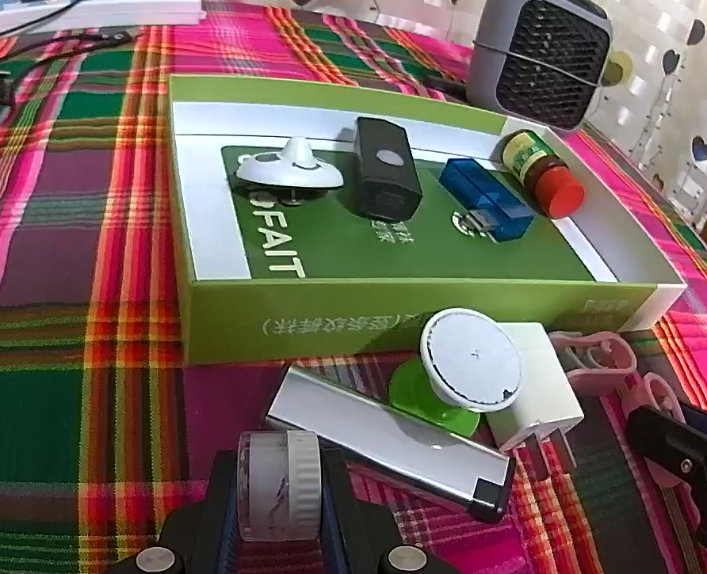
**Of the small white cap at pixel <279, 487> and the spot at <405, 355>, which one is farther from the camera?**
the spot at <405, 355>

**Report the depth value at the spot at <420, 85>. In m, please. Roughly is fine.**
0.38 m

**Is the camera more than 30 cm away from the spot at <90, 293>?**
no

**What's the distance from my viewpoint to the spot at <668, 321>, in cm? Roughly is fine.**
25 cm

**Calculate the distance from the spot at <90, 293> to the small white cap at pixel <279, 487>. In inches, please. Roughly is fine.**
4 in

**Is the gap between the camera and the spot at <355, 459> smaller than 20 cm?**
yes

